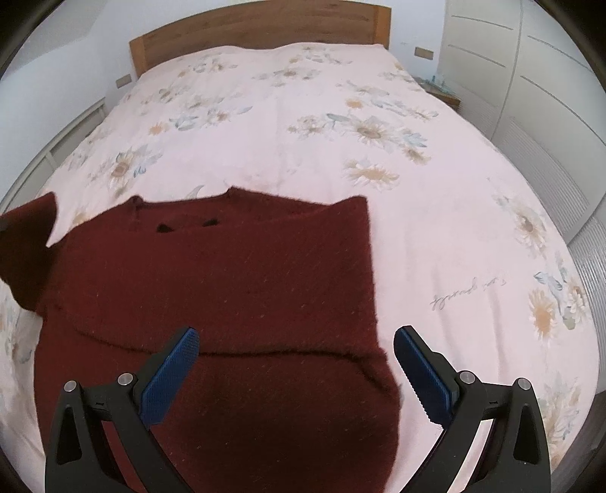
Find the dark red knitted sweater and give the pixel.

(x=235, y=273)

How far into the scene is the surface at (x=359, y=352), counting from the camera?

18.2cm

